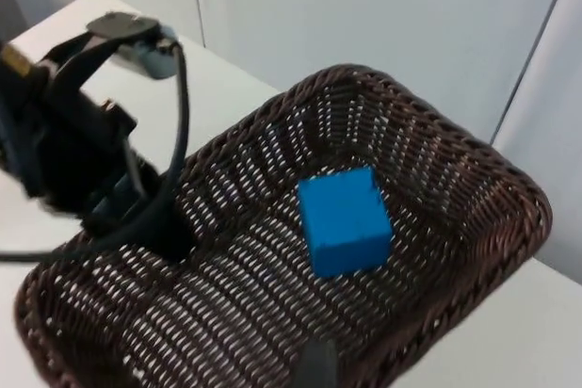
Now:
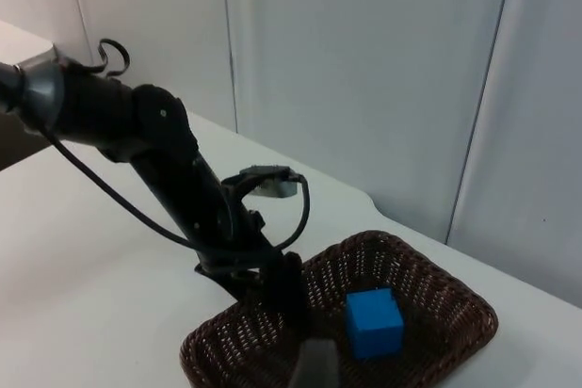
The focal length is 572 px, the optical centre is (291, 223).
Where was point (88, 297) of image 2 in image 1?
hidden
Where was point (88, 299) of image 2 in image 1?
hidden
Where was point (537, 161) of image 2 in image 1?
out of view
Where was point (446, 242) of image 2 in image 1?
hidden
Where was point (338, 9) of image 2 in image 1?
out of view
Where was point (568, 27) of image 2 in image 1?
out of view
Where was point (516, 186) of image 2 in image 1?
[574, 165]
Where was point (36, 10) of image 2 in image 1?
out of view
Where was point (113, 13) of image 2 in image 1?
out of view
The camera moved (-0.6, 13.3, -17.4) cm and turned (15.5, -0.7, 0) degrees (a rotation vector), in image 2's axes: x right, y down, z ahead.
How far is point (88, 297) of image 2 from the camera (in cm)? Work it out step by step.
In image 1: hidden, so can't triangulate
Depth by eye ≈ 70.3 cm
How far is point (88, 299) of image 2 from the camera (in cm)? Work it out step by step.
In image 1: hidden, so can't triangulate
Depth by eye ≈ 70.0 cm
